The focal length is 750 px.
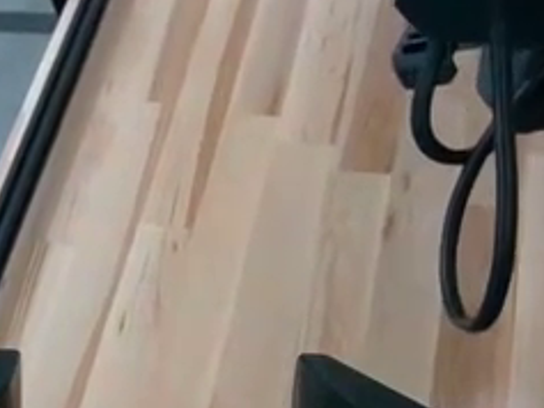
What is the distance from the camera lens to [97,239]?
560 mm

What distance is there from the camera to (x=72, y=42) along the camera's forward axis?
2.161 feet

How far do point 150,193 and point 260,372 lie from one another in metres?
0.170

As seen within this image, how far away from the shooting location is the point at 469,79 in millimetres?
614

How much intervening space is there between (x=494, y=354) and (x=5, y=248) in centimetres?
35.0

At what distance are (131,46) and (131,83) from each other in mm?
43

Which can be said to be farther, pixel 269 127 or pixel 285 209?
pixel 269 127

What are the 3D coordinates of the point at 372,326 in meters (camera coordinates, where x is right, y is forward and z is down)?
(0.064, 0.511, 0.081)

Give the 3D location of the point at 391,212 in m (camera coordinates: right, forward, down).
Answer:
(0.080, 0.557, 0.007)

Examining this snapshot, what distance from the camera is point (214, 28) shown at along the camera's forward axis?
667mm

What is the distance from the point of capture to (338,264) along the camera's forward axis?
0.536 meters

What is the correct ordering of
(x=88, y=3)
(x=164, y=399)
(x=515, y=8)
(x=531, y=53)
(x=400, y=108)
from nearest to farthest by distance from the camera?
(x=515, y=8) → (x=531, y=53) → (x=164, y=399) → (x=400, y=108) → (x=88, y=3)

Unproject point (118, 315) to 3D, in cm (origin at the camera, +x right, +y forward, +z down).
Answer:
(-11.1, 52.5, 8.0)

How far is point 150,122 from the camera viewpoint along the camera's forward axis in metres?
0.617

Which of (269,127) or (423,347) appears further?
(269,127)

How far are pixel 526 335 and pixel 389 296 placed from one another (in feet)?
0.276

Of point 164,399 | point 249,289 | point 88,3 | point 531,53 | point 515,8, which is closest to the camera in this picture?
point 515,8

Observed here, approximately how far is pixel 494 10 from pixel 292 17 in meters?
0.392

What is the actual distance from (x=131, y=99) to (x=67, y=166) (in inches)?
3.21

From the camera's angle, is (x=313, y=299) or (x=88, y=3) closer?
(x=313, y=299)

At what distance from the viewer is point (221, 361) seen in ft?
1.648

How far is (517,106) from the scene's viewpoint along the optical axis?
12.77 inches

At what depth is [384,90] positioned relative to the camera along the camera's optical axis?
24.21 inches
